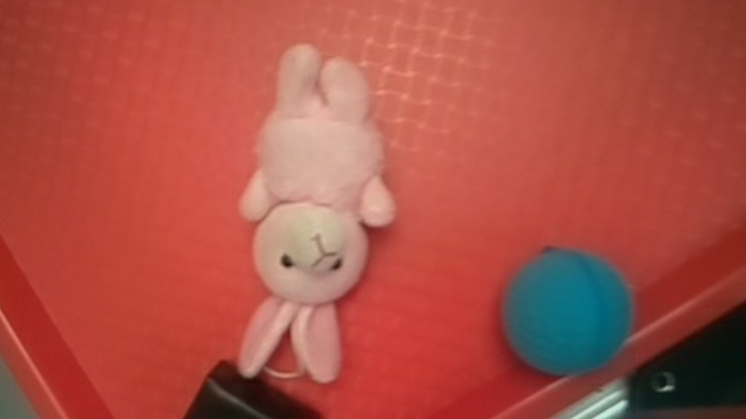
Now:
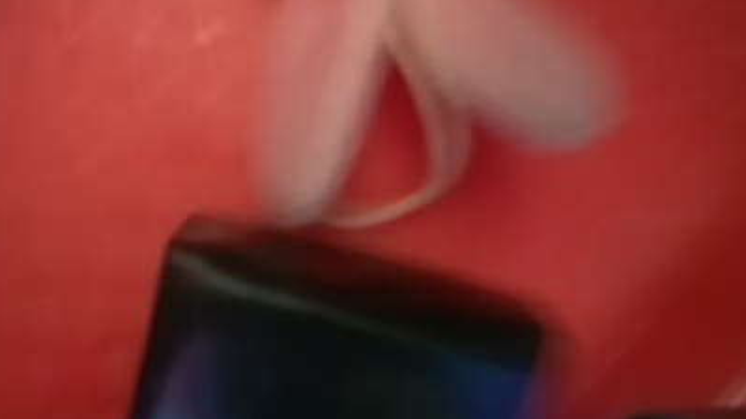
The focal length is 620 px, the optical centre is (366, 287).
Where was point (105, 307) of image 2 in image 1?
[185, 379]
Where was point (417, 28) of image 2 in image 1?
[296, 327]
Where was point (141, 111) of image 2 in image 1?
[215, 316]
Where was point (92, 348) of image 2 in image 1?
[177, 392]
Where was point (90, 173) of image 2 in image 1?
[193, 332]
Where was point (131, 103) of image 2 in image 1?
[212, 313]
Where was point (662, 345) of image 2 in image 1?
out of view
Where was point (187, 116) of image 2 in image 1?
[230, 322]
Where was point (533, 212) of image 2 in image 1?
[349, 387]
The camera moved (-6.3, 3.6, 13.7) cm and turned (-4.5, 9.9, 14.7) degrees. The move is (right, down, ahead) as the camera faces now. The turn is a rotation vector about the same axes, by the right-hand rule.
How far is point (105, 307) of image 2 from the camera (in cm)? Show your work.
In image 1: (185, 379)
Lens distortion: small
Without the rotation = (185, 379) rotated by (4.5, -9.9, -14.7) degrees = (91, 394)
Disparity in y = 394 - 307 = 87 px
Pixels from centre = 394 - 287 = 107 px
Depth = (focal length * move down - pixels from centre * move ahead) / disparity = (620 * 3.6 - 107 * 13.7) / 87 = (2232 - 1465.9) / 87 = 766.1 / 87 = 8.8 cm
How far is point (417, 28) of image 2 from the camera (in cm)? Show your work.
In image 1: (296, 327)
Lens distortion: small
Without the rotation = (296, 327) rotated by (4.5, -9.9, -14.7) degrees = (193, 310)
Disparity in y = 310 - 28 = 282 px
Pixels from centre = 310 - 287 = 23 px
Depth = (focal length * move down - pixels from centre * move ahead) / disparity = (620 * 3.6 - 23 * 13.7) / 282 = (2232 - 315.1) / 282 = 1916.9 / 282 = 6.8 cm
